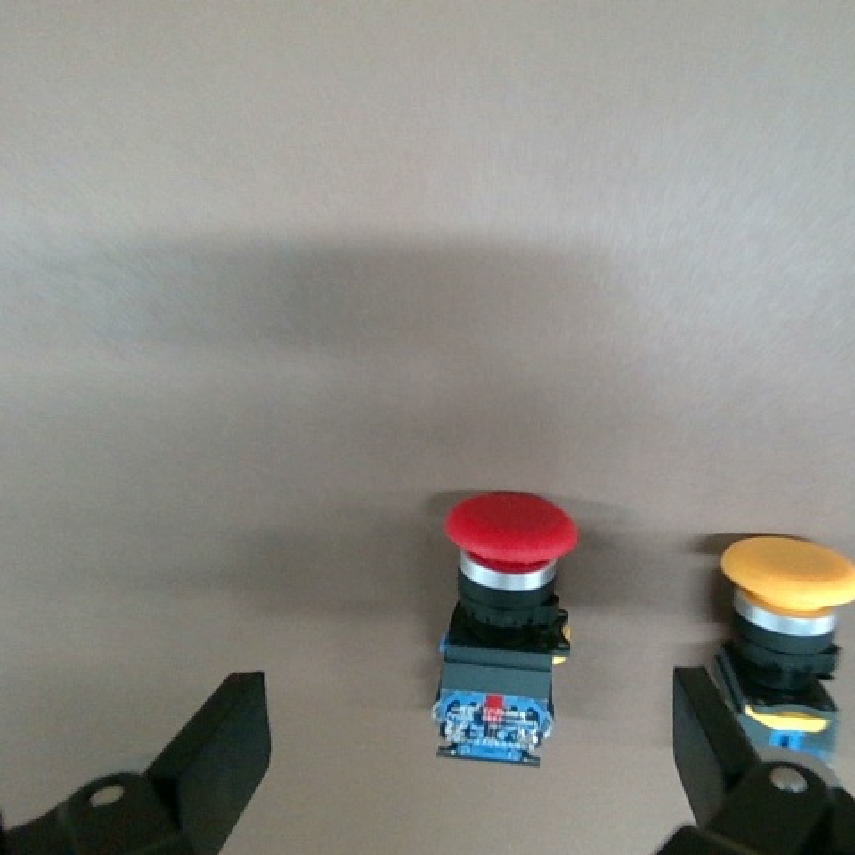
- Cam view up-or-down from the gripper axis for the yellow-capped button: up
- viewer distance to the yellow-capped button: 0.194 metres
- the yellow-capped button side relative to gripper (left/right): right
